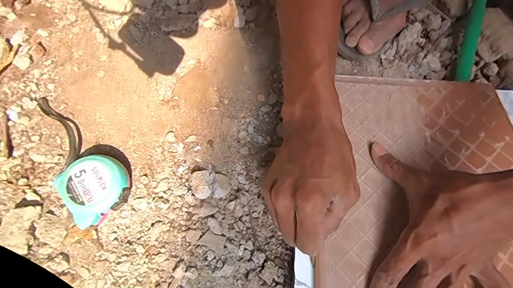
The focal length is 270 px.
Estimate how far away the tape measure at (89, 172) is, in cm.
30.9
